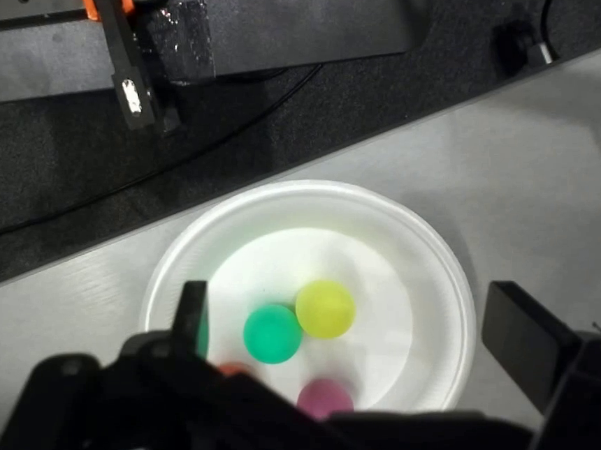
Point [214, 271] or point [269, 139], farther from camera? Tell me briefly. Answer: Checking point [214, 271] against point [269, 139], the farther from the camera turns out to be point [269, 139].
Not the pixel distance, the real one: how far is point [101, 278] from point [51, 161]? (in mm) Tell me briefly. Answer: Measured point to point, point [101, 278] and point [51, 161] are 819 mm apart.
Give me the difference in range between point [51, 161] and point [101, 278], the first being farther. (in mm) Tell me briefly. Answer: The camera's distance to point [51, 161] is greater than its distance to point [101, 278] by 698 mm.
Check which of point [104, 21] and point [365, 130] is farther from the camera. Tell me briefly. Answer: Of point [104, 21] and point [365, 130], the one with the larger depth is point [365, 130].
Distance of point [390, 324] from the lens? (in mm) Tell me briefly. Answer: The estimated depth of point [390, 324] from the camera is 378 mm.
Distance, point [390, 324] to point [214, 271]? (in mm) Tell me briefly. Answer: Straight-line distance, point [390, 324] to point [214, 271]: 132 mm.
